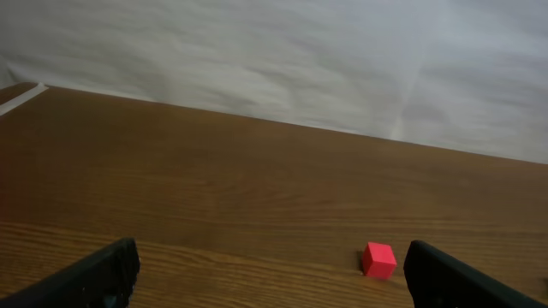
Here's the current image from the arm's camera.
The breadth of the pink-red cube is about four centimetres.
Relative to the camera, the pink-red cube sits at a depth of thirty centimetres.
